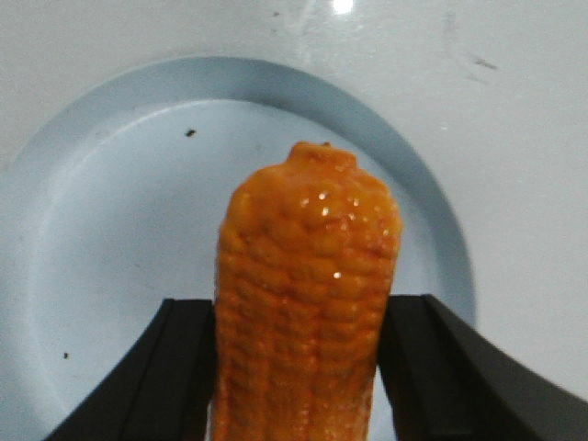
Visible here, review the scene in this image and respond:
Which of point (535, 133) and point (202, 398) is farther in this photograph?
point (535, 133)

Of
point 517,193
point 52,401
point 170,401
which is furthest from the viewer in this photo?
point 517,193

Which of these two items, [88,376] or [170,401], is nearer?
[170,401]

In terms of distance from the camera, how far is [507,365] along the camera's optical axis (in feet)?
0.27

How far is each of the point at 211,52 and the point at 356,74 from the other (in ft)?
0.20

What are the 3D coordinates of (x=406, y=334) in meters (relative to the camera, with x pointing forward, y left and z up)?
(0.100, -0.025, -0.028)

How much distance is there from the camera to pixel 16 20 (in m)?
0.18

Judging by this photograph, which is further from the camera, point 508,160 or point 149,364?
point 508,160

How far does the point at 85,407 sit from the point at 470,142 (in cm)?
17.4

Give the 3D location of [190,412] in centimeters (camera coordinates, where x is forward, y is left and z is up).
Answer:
(8.6, 1.9, -3.8)

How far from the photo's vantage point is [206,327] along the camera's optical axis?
0.10 m

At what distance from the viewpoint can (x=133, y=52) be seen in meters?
0.19

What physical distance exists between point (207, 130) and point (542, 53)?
0.15 m

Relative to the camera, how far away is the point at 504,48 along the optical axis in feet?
0.66

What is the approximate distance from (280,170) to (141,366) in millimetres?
51

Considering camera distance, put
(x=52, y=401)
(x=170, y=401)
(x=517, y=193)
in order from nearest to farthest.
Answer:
(x=170, y=401)
(x=52, y=401)
(x=517, y=193)

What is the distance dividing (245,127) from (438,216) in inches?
3.39

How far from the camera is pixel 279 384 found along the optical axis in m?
0.10

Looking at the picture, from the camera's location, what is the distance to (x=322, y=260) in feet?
0.32

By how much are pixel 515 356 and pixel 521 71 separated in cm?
12.2

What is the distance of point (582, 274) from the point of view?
195mm

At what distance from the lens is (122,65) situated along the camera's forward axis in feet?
0.61

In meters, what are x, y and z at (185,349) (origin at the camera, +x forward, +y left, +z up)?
(0.094, 0.022, -0.029)
